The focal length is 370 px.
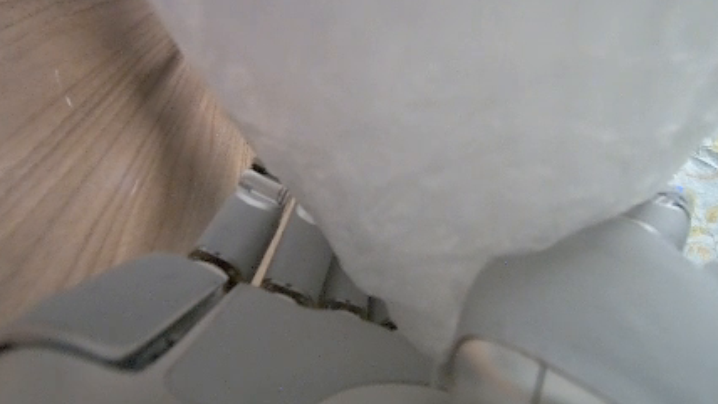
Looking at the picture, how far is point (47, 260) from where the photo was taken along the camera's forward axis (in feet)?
0.503

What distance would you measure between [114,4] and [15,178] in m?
0.225

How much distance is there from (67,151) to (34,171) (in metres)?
0.026

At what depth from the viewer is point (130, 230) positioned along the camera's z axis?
0.201 metres

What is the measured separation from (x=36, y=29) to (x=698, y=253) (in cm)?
64.1

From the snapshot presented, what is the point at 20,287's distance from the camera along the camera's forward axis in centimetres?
13.9

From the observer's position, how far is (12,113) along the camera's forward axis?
178 millimetres

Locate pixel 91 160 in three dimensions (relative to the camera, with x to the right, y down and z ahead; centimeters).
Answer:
(-14.3, -2.0, 20.6)

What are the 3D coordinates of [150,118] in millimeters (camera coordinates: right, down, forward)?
(-151, -55, 278)

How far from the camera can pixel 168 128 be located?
0.962ft

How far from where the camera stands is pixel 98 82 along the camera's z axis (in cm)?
24.7

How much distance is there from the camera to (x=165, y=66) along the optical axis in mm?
346

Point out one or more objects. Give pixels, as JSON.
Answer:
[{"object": "roll", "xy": [499, 64]}]

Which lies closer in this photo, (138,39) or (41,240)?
(41,240)

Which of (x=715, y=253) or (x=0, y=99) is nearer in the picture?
(x=0, y=99)

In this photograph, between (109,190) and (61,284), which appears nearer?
(61,284)

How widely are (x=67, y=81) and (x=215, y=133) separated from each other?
146 millimetres

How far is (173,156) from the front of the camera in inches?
10.98
